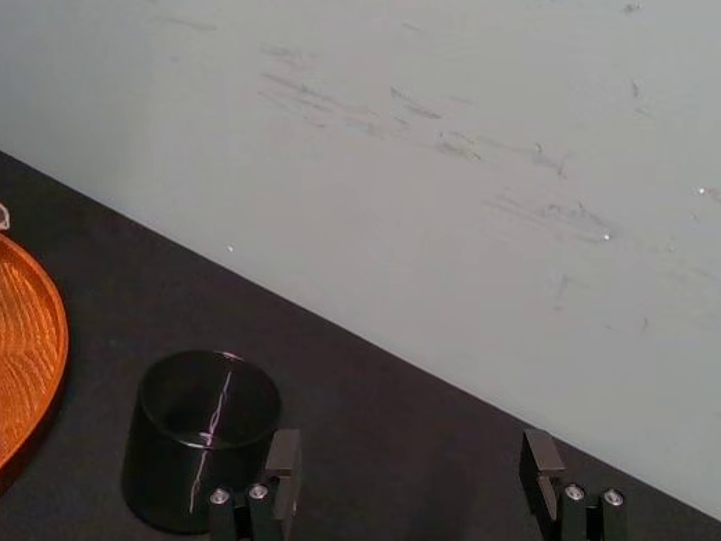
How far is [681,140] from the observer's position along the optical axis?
0.343 metres

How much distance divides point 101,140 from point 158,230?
0.091 m

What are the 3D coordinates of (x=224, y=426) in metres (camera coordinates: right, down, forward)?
(-0.073, 0.085, 0.299)

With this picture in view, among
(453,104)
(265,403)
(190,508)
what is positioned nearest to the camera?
(190,508)

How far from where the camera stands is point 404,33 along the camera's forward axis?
38.1 cm

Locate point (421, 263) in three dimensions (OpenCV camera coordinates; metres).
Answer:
(0.048, -0.005, 0.425)

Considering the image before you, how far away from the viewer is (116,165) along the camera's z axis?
19.55 inches

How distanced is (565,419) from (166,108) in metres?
0.413

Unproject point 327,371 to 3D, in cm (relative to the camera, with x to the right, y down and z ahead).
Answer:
(-2.4, 7.3, 39.6)

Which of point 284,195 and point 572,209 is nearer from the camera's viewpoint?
point 572,209

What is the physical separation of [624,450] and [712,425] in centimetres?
6.6

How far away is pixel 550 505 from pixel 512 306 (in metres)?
0.273

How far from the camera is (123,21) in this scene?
0.452 metres

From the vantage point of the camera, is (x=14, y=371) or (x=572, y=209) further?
(x=572, y=209)

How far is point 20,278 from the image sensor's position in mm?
369

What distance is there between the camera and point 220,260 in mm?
490

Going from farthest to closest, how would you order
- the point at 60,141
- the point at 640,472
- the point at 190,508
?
the point at 60,141 > the point at 640,472 > the point at 190,508

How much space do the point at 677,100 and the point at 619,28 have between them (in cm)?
5.9

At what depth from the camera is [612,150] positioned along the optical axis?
35.8 centimetres

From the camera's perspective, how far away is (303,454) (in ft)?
1.052

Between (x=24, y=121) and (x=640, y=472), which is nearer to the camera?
(x=640, y=472)

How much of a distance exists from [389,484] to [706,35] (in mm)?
334

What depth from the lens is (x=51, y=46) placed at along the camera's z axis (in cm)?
48.2
